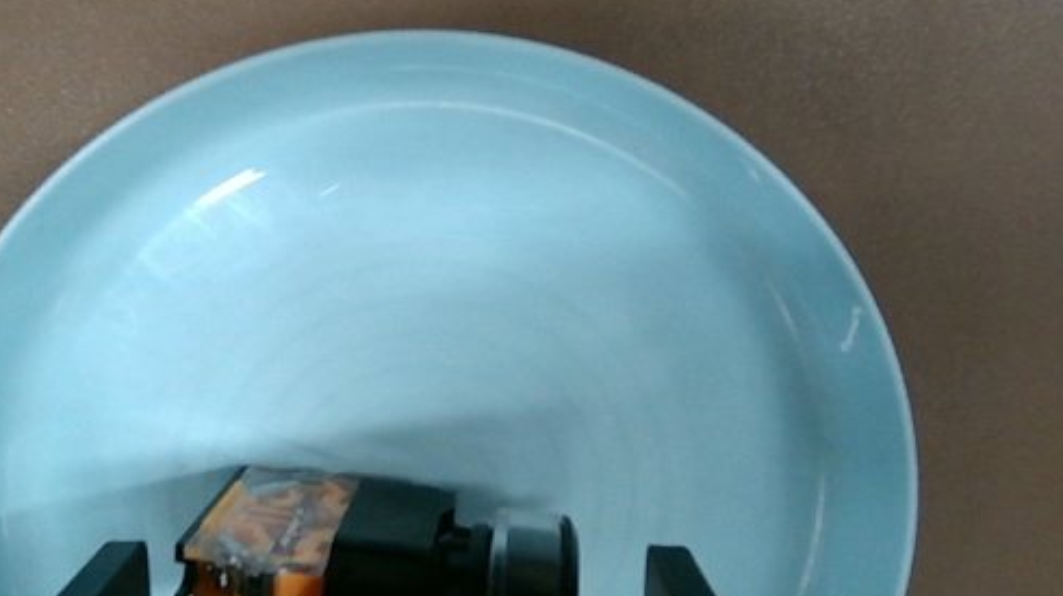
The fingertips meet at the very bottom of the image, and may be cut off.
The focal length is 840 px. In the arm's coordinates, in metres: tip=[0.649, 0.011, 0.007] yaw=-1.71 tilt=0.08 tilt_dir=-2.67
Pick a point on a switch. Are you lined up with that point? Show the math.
Switch: pixel (378, 594)
Spot straight below the gripper: (396, 591)
Offset right in the picture ≈ -0.002 m
Offset up in the picture ≈ 0.014 m
Picture right, in the arm's axes = (cos(yaw), sin(yaw)) = (cos(-1.71), sin(-1.71)) = (-0.139, -0.990)
Picture up, in the arm's axes = (-sin(yaw), cos(yaw)) = (0.990, -0.139)
Move = offset right × picture right + offset up × picture up = -0.002 × (-0.139, -0.990) + 0.014 × (0.990, -0.139) = (0.014, 0.000) m
Goal = tip + move = (0.649, 0.011) + (0.014, 0.000) = (0.663, 0.011) m
Length of the move = √(0.014² + 0.000²) = 0.014 m
Lined up (within 0.02 m)? 0.014 < 0.02, so yes
